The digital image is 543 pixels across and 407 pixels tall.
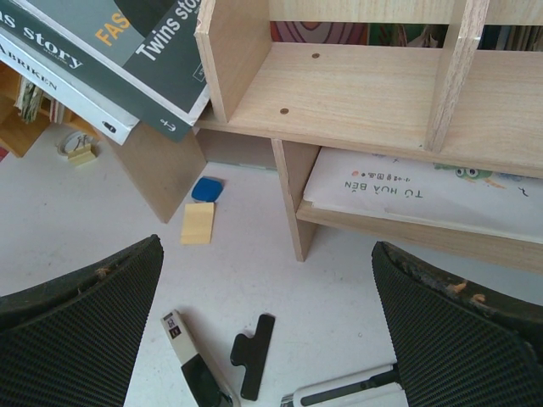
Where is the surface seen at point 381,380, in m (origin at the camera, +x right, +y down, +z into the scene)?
(0.124, 0.194, 0.373)

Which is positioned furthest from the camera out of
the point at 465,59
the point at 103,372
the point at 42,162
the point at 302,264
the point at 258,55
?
the point at 42,162

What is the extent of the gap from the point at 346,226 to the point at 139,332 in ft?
0.95

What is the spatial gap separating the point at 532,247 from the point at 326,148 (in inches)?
9.41

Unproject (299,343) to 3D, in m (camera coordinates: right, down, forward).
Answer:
(0.037, 0.173, 0.425)

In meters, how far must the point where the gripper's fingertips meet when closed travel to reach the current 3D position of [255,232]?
0.39

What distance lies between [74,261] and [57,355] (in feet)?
1.85

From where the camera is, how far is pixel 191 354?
1.280ft

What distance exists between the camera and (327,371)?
1.312 ft

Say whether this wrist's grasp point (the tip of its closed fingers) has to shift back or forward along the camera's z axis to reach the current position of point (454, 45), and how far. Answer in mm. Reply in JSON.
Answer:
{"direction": "forward", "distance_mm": 49}

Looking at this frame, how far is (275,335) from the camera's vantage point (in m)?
0.43

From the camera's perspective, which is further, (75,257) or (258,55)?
(75,257)

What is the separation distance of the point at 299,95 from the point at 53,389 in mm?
299

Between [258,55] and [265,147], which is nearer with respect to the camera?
[258,55]

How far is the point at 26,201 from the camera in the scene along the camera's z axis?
0.68 meters

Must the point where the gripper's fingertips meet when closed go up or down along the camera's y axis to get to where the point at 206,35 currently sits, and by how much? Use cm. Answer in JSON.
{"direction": "up", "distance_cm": 14.4}

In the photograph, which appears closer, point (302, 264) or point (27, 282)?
point (302, 264)

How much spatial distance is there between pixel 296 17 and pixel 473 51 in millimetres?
213

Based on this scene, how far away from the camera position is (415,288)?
0.11m

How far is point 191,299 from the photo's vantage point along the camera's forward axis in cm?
48.6

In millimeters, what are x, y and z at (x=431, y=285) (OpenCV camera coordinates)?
(47, 23, 97)

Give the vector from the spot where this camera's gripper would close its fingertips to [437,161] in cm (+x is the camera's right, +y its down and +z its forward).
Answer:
(13.2, -5.3, 11.1)

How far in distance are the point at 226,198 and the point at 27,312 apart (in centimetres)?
52.5

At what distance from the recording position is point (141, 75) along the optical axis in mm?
266

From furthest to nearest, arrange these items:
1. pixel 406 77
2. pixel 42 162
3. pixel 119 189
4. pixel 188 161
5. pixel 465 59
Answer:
pixel 42 162 > pixel 119 189 > pixel 188 161 > pixel 406 77 > pixel 465 59

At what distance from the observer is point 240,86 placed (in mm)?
323

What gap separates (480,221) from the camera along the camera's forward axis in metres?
0.33
